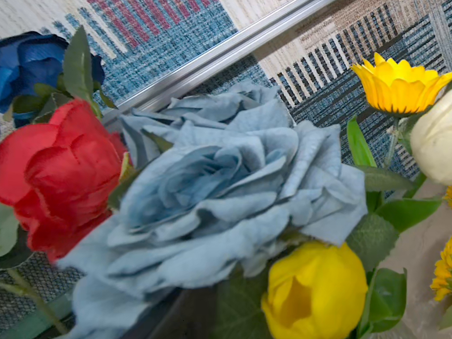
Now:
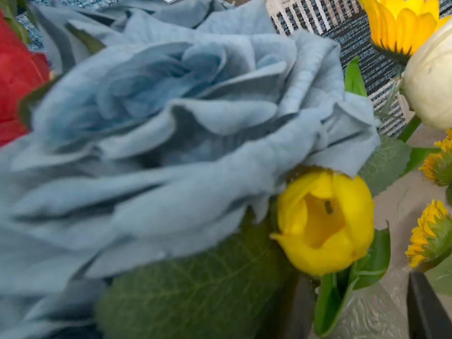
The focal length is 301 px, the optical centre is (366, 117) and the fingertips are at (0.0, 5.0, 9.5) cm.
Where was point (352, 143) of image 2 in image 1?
[340, 215]
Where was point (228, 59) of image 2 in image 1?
[243, 159]
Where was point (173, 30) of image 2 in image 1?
[210, 133]
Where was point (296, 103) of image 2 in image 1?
[293, 187]
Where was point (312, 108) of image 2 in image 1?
[308, 188]
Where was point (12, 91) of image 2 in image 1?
[98, 168]
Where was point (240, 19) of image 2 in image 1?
[259, 116]
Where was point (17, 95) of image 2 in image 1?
[101, 171]
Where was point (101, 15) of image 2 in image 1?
[163, 117]
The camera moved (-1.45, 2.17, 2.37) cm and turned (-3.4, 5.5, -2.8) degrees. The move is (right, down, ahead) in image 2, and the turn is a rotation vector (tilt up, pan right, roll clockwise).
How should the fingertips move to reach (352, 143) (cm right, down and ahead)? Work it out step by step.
Same point in image 1: (340, 215)
Lens distortion: small, but non-square pixels can throw off triangulation
Depth by eye: about 8.0 cm
Right of the camera = (x - centre x) * depth / focal length = (352 - 366) * 8.0 / 301 = -0.4 cm
Down from the camera = (y - centre y) * depth / focal length = (143 - 117) * 8.0 / 301 = 0.7 cm
From the fingertips = (right, down, depth) - fingertips = (-0.4, 0.7, 8.0) - (0.0, 5.0, 9.5) = (-0.4, -4.3, -1.5) cm
Would closing now pinch that exact spot? no
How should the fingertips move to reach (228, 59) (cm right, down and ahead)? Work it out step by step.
Same point in image 1: (243, 159)
Lens distortion: small, but non-square pixels can throw off triangulation
Depth by eye: about 7.6 cm
Right of the camera = (x - centre x) * depth / focal length = (228 - 366) * 7.6 / 301 = -3.5 cm
Down from the camera = (y - centre y) * depth / focal length = (59 - 117) * 7.6 / 301 = -1.5 cm
From the fingertips = (right, down, depth) - fingertips = (-3.5, -1.5, 7.6) - (0.0, 5.0, 9.5) = (-3.5, -6.5, -1.9) cm
Would closing now pinch that exact spot? no
